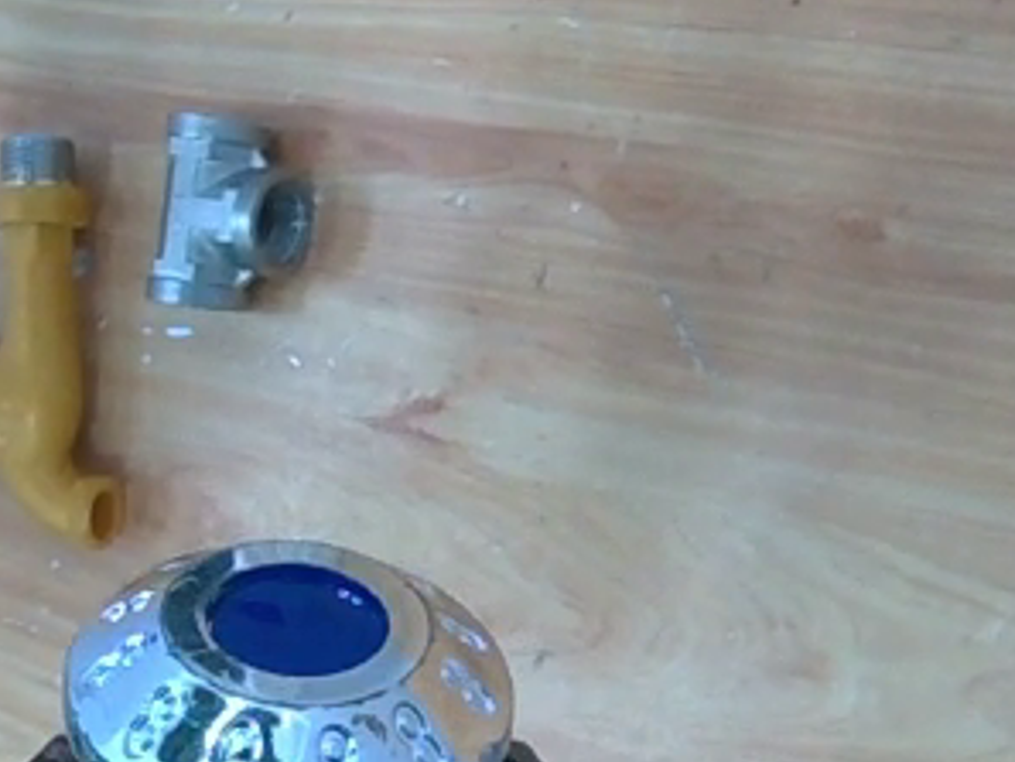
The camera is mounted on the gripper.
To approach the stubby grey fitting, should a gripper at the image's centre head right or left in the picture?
Left

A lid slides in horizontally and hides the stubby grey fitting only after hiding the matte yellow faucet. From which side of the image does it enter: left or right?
Left

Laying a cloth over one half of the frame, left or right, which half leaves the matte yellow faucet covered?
Left

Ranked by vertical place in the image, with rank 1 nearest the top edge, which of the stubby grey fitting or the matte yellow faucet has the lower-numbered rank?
The stubby grey fitting

